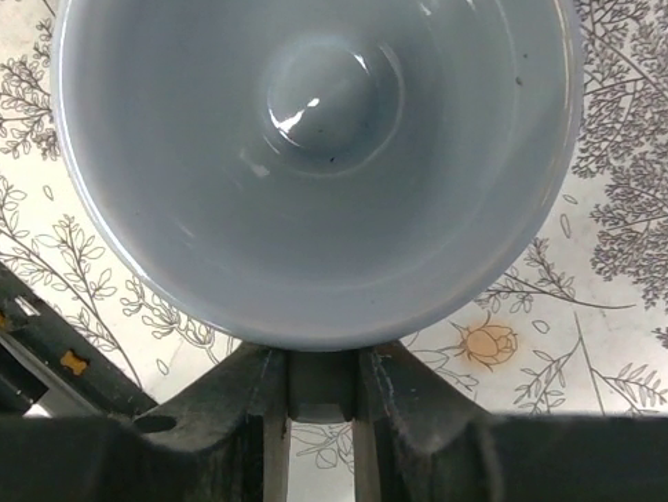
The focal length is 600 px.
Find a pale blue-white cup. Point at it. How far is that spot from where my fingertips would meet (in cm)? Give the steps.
Where the fingertips would meet: pixel (321, 312), depth ≈ 14.9 cm
Pale blue-white cup: pixel (317, 53), depth ≈ 12.3 cm
Forward = object depth − fingertip depth = 12.3 − 14.9 = -2.6 cm
Right of the fingertips ≈ -0.1 cm
Down from the fingertips ≈ -5.6 cm
Distance = √(forward² + right² + down²) = √((-2.6)² + (-0.1)² + (-5.6)²) = 6.2 cm
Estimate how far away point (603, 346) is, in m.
0.226
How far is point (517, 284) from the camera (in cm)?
22.1
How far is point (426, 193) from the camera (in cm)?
11.1
